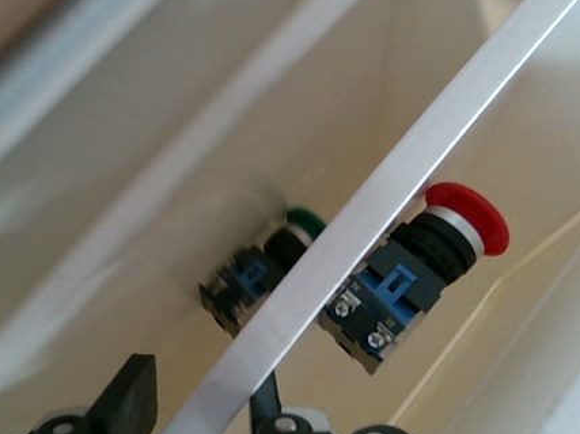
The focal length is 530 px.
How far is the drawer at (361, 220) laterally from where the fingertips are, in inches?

1.8 in right.

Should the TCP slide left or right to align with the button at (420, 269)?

Right.

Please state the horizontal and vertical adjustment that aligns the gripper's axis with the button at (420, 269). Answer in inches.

3.4 in right, 1.0 in up.

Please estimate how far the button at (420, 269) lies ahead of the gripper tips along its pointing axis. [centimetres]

4.6 cm.

